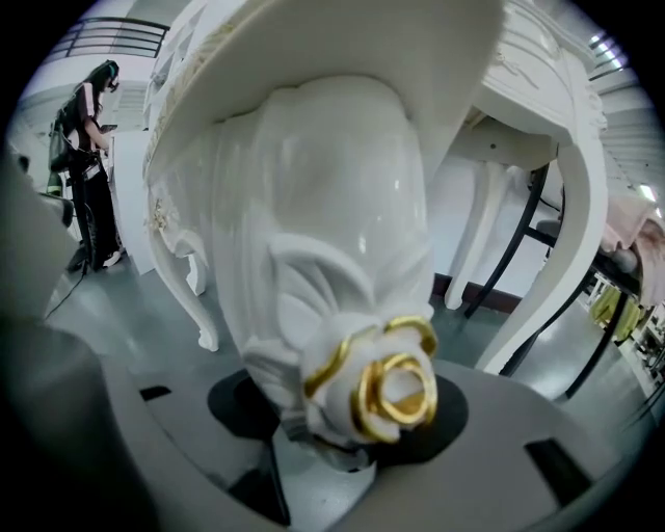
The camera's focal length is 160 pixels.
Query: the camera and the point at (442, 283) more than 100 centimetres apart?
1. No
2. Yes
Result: 1
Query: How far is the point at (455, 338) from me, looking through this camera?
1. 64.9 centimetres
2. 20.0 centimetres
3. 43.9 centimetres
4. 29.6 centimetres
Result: 3
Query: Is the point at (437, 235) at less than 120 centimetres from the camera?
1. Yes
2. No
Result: 1
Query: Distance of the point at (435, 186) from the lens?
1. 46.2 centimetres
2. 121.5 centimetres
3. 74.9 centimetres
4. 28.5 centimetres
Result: 1
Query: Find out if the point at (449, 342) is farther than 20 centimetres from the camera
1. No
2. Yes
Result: 2
